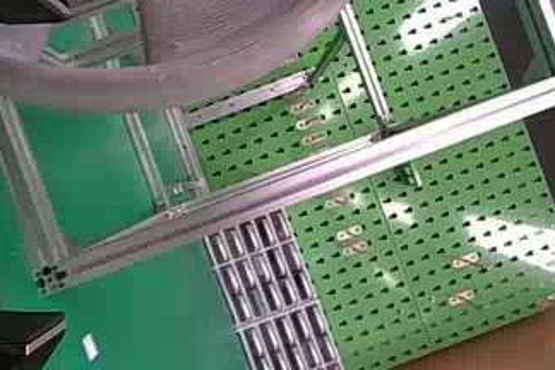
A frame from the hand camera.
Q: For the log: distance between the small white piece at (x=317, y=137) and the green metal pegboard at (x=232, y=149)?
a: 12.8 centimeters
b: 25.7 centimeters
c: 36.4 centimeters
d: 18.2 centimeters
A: b
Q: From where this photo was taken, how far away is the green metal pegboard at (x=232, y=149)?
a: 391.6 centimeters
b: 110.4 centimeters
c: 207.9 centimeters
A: b
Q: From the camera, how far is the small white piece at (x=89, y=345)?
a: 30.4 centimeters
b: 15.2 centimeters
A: a
